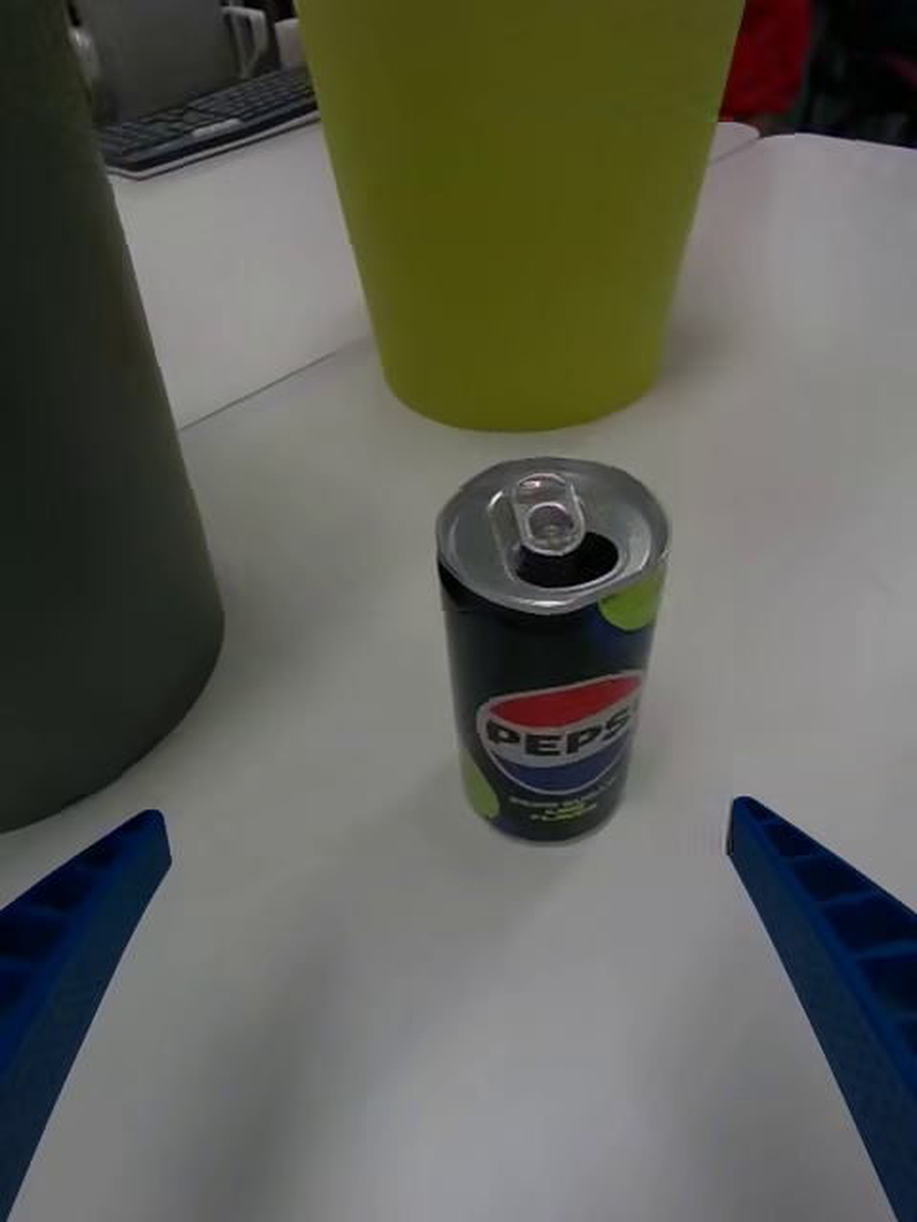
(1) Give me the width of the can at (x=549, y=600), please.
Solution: 48 mm
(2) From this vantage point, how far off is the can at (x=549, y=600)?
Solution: 157 mm
